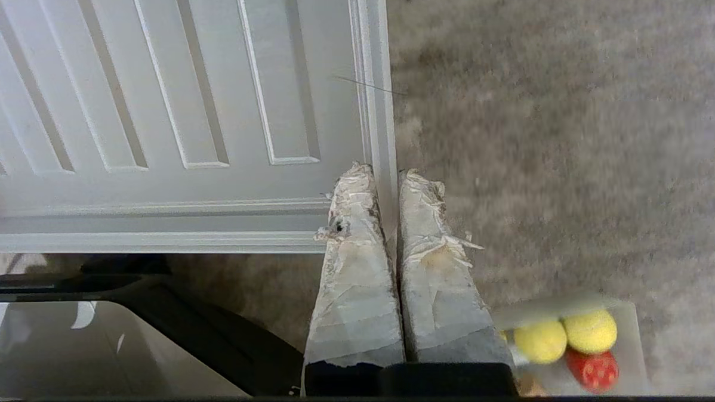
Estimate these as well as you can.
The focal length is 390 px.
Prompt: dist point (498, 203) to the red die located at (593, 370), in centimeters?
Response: My estimate is 26.0 cm.

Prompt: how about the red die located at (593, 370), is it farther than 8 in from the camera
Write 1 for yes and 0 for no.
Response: 1

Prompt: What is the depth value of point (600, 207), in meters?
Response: Roughly 0.553 m from the viewpoint.

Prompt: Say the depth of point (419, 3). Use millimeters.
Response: Point (419, 3) sits about 535 mm away.

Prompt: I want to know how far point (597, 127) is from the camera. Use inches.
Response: Its depth is about 21.4 in.

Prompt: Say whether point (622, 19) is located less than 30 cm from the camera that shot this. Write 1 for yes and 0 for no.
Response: 0

